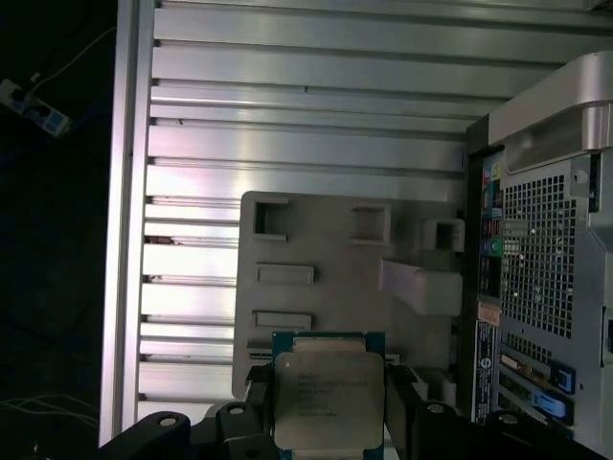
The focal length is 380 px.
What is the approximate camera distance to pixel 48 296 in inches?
45.97

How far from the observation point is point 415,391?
0.125 m

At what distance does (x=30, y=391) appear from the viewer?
1.174 m

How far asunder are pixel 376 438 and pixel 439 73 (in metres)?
0.362

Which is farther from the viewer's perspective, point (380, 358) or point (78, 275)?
point (78, 275)

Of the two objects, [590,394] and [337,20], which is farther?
[337,20]

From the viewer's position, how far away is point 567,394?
243mm

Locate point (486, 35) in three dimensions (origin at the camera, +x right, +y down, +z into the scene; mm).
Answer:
(186, -206, 388)

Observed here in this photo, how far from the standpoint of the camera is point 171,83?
0.381 meters

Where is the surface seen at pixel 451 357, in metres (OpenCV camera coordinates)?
(0.148, 0.125, 0.383)

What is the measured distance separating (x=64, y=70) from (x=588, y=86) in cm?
139.2

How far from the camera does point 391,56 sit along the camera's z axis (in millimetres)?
387

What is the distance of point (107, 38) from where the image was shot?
3.866 feet

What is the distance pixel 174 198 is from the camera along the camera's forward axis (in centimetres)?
38.2

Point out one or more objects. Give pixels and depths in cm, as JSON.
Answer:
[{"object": "cpu", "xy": [329, 387], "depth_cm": 14.2}, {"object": "computer case", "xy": [540, 240], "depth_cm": 28.0}, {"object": "grey tray", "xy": [326, 240], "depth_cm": 37.7}]

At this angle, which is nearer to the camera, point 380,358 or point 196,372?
point 380,358

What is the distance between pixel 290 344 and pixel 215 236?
25.4 centimetres

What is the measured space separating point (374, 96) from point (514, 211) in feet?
0.578
